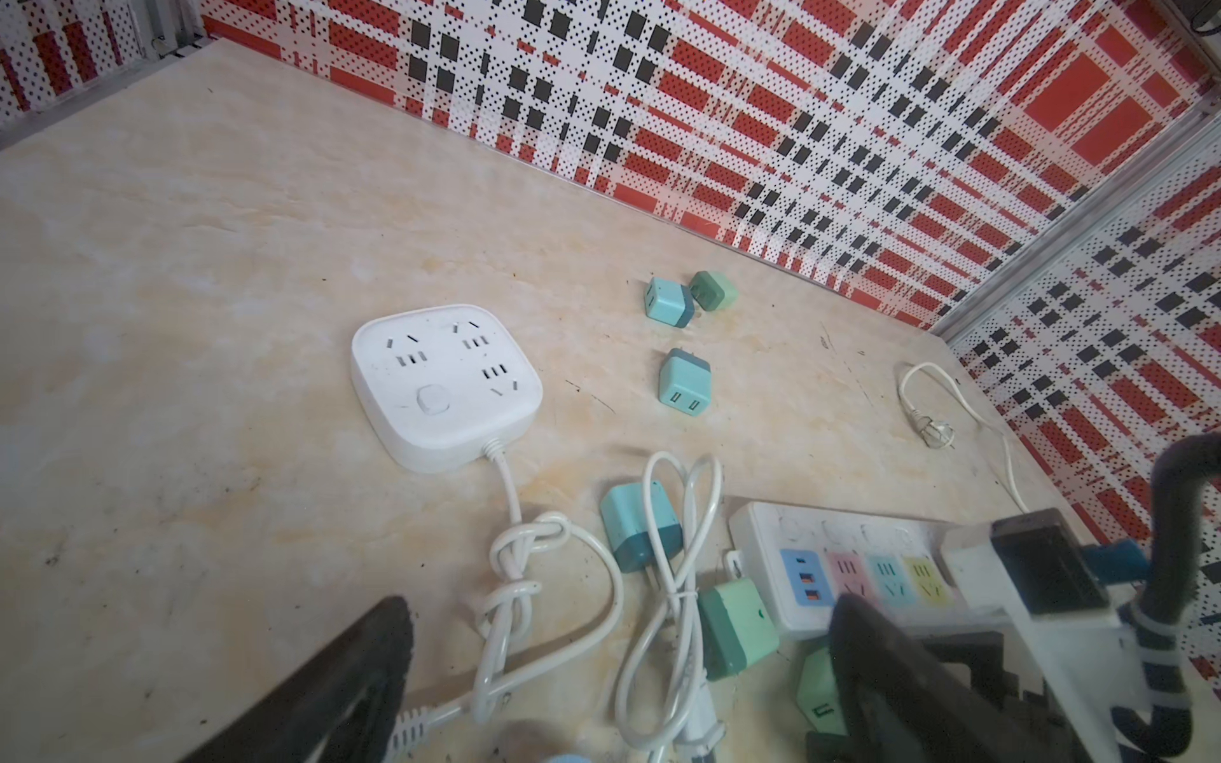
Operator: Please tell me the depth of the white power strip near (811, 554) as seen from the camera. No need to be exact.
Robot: 0.30 metres
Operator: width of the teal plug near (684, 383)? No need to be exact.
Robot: 0.05 metres
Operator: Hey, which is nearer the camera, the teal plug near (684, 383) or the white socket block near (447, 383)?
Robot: the white socket block
